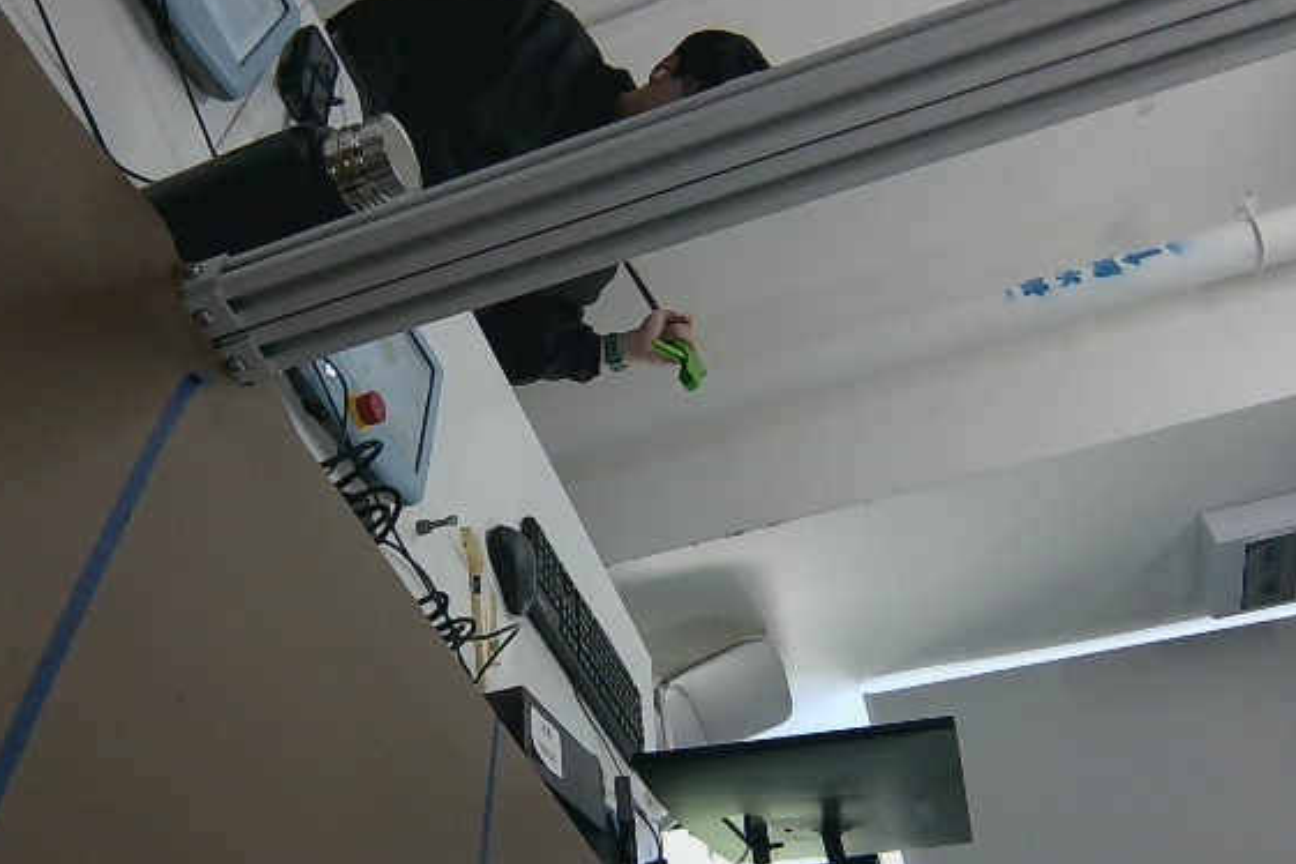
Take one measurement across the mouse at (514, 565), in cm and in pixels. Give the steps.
Real size: about 10.3 cm
Edges: (500, 524), (528, 607)
Apparent size = sqrt((528 - 500)^2 + (607 - 524)^2) = 88 px
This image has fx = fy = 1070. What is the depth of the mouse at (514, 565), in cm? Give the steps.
Distance = focal length * real size / apparent size = 1070 * 10.3 / 88 = 125.2 cm
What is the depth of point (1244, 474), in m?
2.343
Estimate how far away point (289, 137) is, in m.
0.602
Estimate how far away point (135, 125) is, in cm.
77.1
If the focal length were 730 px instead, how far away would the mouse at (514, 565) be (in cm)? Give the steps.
Distance = focal length * real size / apparent size = 730 * 10.3 / 88 = 85.4 cm
